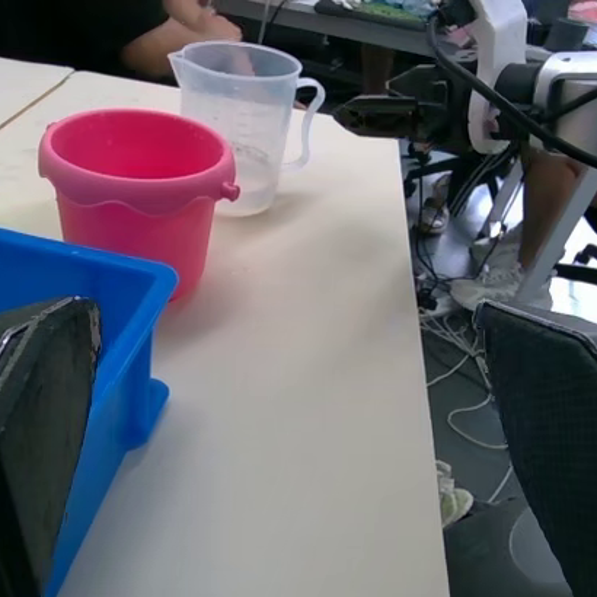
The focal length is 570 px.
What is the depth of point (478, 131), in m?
0.384
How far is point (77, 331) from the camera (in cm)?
8.6
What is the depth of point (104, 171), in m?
0.371
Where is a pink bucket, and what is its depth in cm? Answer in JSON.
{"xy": [133, 195], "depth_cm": 29.0}
